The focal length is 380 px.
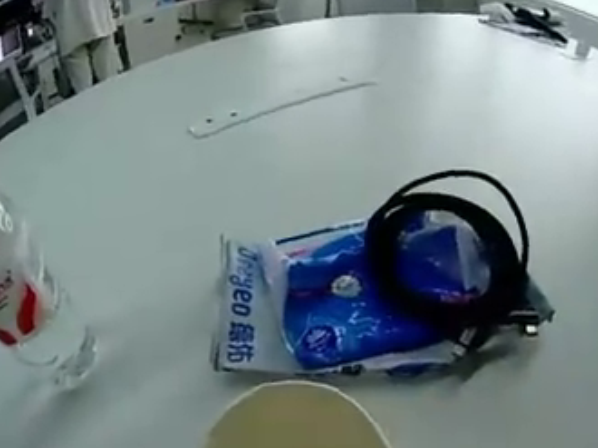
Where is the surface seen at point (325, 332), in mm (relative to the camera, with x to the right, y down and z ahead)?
(14, 61, 211)

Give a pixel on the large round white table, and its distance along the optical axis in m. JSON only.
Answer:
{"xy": [578, 325], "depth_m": 0.214}

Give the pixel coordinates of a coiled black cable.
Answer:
(448,249)

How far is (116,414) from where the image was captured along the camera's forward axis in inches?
8.10

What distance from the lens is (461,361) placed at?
0.207m

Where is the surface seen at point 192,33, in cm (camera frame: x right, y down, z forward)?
(-145.1, -237.1, 423.7)

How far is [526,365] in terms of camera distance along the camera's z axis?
0.649ft

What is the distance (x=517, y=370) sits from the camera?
19.6 centimetres

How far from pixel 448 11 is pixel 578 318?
2.493 m

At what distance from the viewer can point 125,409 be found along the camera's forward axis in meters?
0.208

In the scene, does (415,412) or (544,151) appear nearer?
(415,412)

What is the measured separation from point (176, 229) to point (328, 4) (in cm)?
339.4

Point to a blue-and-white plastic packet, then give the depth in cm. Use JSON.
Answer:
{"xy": [334, 301], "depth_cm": 22.8}

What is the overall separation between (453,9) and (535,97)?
2012 millimetres

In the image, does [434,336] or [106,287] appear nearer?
[434,336]

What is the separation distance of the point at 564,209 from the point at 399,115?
0.245 meters

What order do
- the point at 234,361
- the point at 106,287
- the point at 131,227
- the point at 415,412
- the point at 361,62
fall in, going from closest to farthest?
the point at 415,412 < the point at 234,361 < the point at 106,287 < the point at 131,227 < the point at 361,62

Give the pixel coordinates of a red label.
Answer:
(17, 289)

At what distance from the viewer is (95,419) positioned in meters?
0.204

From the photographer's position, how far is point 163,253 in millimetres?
313

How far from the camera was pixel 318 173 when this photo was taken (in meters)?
0.379
